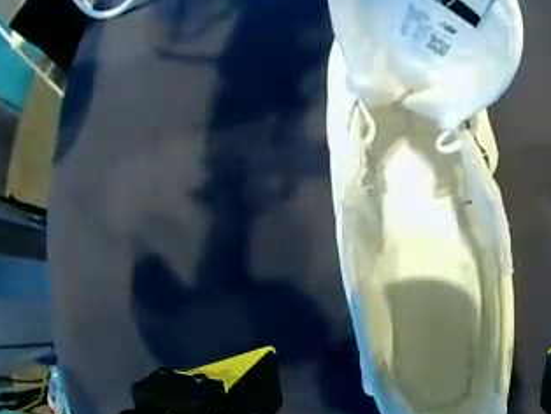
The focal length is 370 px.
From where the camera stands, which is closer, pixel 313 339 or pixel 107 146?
pixel 313 339

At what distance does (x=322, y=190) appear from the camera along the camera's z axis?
0.866 ft

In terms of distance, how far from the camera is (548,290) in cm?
19.0

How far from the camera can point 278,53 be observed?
1.007 feet

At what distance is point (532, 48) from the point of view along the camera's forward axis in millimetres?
226

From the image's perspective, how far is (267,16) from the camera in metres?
0.32

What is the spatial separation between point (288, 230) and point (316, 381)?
10.9cm

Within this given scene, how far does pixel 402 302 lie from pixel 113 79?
1.268ft

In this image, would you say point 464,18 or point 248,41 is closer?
point 464,18

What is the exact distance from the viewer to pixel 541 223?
0.20 meters

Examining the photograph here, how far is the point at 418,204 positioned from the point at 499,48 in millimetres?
137

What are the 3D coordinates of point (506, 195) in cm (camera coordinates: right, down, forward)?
(15.4, -0.9, 21.4)

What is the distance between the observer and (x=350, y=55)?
0.14 meters

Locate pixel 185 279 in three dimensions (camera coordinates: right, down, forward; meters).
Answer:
(-0.076, 0.056, 0.293)

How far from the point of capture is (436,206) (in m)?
0.22

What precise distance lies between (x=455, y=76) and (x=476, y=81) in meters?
0.02

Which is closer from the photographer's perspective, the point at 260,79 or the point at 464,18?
the point at 464,18

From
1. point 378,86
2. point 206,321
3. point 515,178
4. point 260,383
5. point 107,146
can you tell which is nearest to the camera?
point 260,383

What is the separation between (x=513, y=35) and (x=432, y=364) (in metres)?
0.20

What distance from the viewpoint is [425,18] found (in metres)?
0.12

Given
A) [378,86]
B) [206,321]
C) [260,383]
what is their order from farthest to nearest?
1. [206,321]
2. [378,86]
3. [260,383]

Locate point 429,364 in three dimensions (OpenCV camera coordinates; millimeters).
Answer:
(94, 103, 209)

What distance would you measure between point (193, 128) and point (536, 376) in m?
0.33
